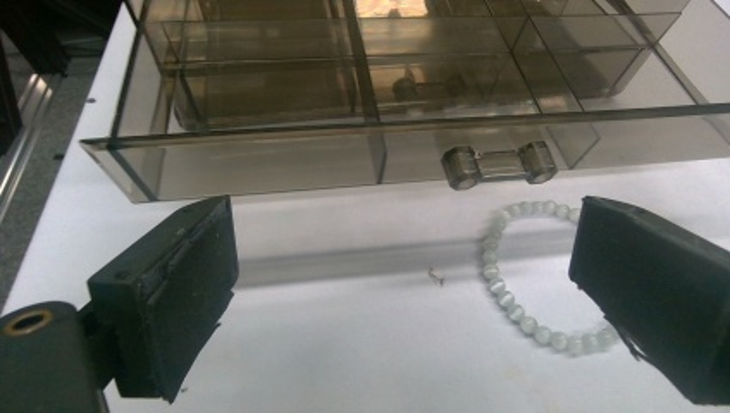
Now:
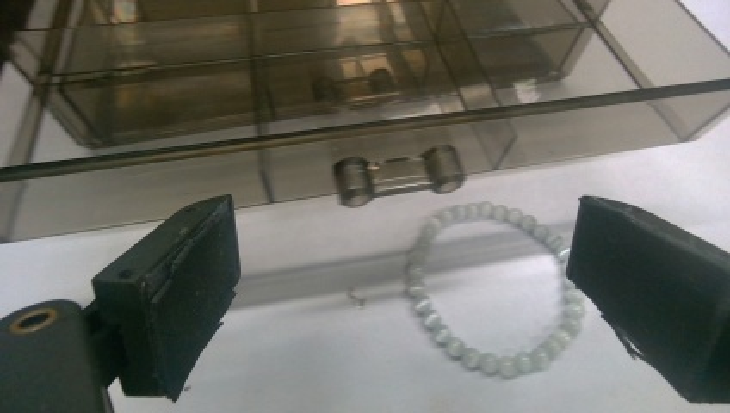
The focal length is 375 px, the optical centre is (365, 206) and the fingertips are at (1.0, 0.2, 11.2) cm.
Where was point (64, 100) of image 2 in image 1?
[182, 84]
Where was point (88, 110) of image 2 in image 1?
[198, 95]
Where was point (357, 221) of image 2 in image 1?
[433, 210]
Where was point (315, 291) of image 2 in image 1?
[400, 269]
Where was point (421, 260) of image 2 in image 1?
[494, 247]
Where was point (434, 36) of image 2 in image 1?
[510, 50]
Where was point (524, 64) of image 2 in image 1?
[584, 79]
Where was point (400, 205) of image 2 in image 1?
[470, 198]
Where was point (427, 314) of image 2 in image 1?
[502, 294]
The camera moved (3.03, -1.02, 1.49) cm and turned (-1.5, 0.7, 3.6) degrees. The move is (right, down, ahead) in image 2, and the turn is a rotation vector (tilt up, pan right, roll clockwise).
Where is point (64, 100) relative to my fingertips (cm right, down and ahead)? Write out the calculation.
Same point in image 1: (182, 84)
Lens distortion: small
Corrected for the turn = (182, 84) rotated by (1.5, -0.7, -3.6) degrees = (167, 84)
Parallax in x = 167 - 64 = 103 px
Pixels from centre = 167 - 365 = -198 px
Depth = (focal length × move right - pixels from centre × move ahead) / parallax = (375 × 3.03 - (-198) × 1.49) / 103 = (1136.25 - (-295.02)) / 103 = 1431.27 / 103 = 13.9 cm
Right of the camera ≈ -11.3 cm
Down from the camera ≈ -4.0 cm
From the fingertips = (right, down, depth) - fingertips = (-11.3, -4.0, 13.9) - (1.0, 0.2, 11.2) = (-12.3, -4.2, 2.7) cm
Between the fingers? no
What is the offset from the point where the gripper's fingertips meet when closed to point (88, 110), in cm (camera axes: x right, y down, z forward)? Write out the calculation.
Same point in image 1: (198, 95)
Lens distortion: small
Corrected for the turn = (198, 95) rotated by (1.5, -0.7, -3.6) degrees = (184, 95)
Parallax in x = 184 - 88 = 96 px
Pixels from centre = 184 - 365 = -181 px
Depth = (focal length × move right - pixels from centre × move ahead) / parallax = (375 × 3.03 - (-181) × 1.49) / 96 = (1136.25 - (-269.69)) / 96 = 1405.94 / 96 = 14.6 cm
Right of the camera = (x - centre x) × depth / focal length = (88 - 365) × 14.6 / 375 = -10.8 cm
Down from the camera = (y - centre y) × depth / focal length = (110 - 206) × 14.6 / 375 = -3.7 cm
From the fingertips = (right, down, depth) - fingertips = (-10.8, -3.7, 14.6) - (1.0, 0.2, 11.2) = (-11.8, -3.9, 3.4) cm
Between the fingers? no
